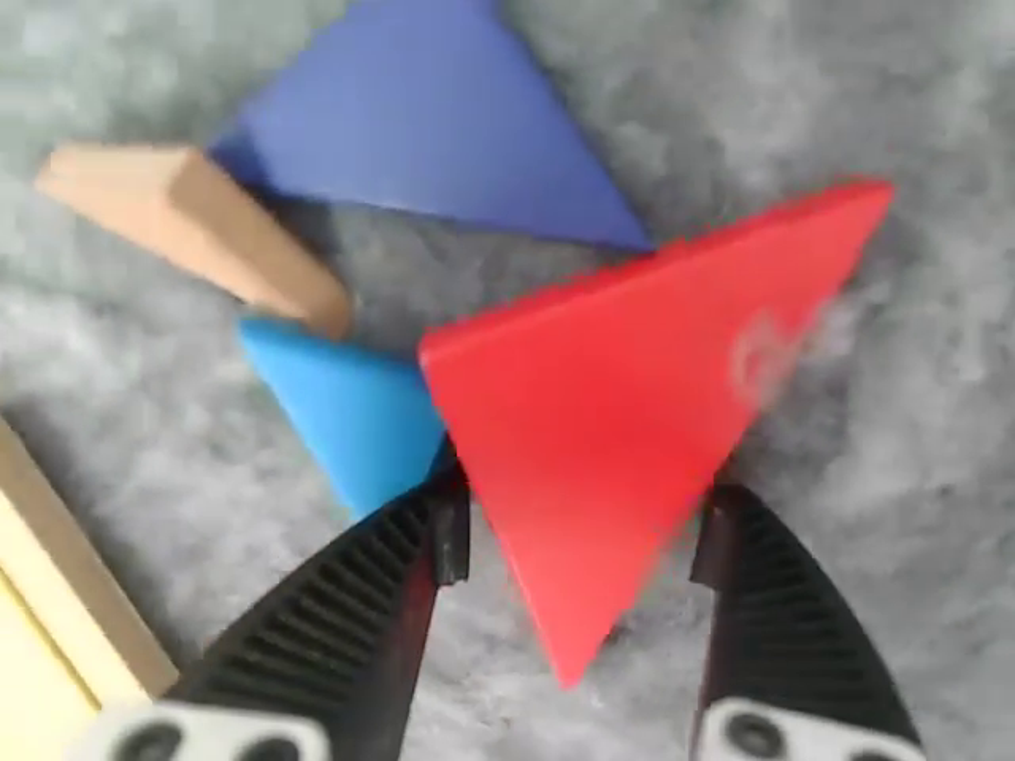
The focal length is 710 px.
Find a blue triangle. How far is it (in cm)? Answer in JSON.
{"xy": [357, 405], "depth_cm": 10.4}
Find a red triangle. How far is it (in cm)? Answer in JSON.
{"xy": [597, 397], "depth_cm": 10.1}
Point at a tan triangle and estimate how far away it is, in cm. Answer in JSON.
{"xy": [164, 197], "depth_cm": 8.3}
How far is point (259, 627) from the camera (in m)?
0.088
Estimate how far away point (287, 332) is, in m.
0.104
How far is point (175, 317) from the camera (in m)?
0.115
